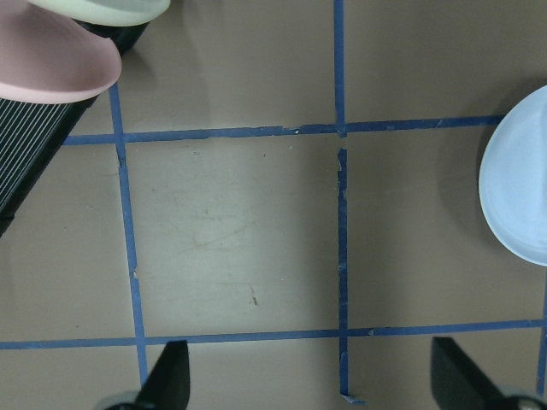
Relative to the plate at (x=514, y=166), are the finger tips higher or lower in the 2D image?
lower
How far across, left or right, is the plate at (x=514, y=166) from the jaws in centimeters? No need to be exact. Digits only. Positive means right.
+24
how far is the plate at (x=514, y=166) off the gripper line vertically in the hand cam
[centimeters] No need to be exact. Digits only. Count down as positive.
-7
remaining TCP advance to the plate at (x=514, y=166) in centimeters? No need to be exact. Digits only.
28
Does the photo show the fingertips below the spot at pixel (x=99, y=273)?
yes
